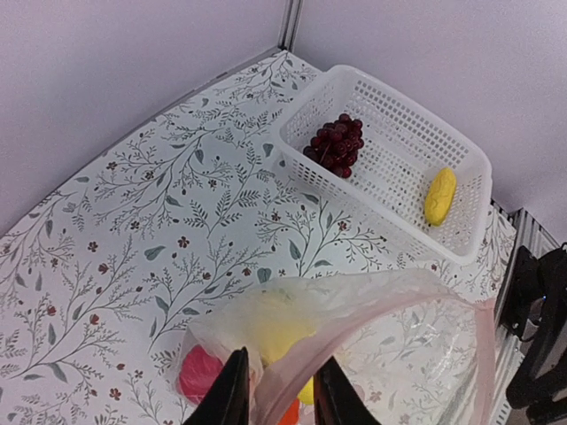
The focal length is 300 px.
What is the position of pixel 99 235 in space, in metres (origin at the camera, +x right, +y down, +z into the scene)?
(-0.272, 0.040, 0.397)

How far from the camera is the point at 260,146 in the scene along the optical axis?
1.707ft

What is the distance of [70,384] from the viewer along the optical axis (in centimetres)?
28.9

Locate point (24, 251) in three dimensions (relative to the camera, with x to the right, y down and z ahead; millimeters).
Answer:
(-407, 69, 357)

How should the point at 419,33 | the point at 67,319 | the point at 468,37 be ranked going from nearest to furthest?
the point at 67,319 → the point at 468,37 → the point at 419,33

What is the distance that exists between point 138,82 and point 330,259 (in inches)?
16.98

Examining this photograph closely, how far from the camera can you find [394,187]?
522mm

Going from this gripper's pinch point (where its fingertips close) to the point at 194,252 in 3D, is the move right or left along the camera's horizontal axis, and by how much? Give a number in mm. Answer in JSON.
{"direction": "left", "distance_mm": 122}

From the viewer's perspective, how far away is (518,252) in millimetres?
504

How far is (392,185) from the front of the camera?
1.714 feet

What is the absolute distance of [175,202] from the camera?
44.4 cm

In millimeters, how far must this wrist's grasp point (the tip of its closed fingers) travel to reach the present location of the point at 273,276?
324

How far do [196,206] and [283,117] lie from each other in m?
0.186

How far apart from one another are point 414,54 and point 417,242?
0.406 m

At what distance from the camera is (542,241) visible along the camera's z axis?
53.7 centimetres

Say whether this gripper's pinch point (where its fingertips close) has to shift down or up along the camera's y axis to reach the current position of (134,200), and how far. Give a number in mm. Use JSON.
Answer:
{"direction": "up", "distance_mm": 64}

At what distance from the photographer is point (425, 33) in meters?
0.485

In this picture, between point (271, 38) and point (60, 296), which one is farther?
point (271, 38)

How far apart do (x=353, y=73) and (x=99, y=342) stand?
1.973ft

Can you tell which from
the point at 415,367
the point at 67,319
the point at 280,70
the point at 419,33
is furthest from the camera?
the point at 280,70

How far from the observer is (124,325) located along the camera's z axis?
34.6 cm

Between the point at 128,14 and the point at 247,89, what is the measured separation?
11.56 inches

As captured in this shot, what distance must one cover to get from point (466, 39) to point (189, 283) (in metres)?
0.641

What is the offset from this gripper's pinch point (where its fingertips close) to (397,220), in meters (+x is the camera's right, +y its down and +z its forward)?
(0.148, -0.037, 0.272)

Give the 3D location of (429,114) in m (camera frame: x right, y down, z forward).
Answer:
(0.271, -0.172, 0.488)

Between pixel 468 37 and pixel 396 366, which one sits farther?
pixel 468 37

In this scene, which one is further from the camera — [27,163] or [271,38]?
[271,38]
